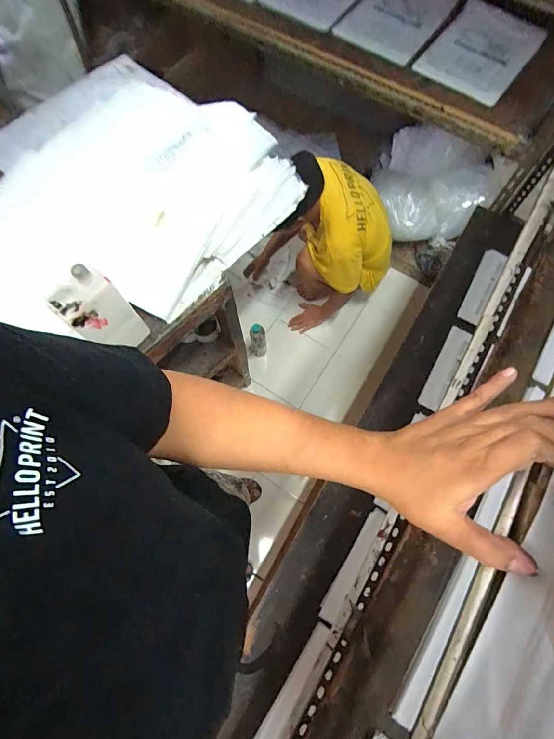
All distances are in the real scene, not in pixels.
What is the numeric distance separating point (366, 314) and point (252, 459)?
1.493 meters

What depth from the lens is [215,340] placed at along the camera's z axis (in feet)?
3.742

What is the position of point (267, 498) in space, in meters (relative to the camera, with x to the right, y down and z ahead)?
(-0.039, 0.510, 1.448)

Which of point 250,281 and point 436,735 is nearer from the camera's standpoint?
point 436,735

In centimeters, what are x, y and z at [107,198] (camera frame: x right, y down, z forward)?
(-49.1, -49.5, 105.8)

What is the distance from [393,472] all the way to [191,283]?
612 mm

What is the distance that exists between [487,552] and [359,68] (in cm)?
162.2

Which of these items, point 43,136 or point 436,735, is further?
point 43,136

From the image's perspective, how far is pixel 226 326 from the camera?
1.107 metres

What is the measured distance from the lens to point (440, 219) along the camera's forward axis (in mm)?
1750

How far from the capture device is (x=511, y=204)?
1.263 meters

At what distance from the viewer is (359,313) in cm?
171.6

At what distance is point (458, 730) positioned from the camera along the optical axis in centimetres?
24.7

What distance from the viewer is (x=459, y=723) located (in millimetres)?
248

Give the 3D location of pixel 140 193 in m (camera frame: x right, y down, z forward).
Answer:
(-0.372, -0.478, 0.996)

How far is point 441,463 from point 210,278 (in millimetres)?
613

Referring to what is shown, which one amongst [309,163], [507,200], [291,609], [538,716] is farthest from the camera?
[507,200]

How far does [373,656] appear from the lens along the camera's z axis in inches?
21.29

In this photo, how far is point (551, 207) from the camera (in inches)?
31.84

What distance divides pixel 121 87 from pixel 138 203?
26.1 cm

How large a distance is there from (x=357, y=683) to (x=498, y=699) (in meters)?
0.363

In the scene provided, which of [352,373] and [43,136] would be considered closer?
[43,136]

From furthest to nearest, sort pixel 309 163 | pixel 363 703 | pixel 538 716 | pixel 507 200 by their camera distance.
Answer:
1. pixel 507 200
2. pixel 309 163
3. pixel 363 703
4. pixel 538 716
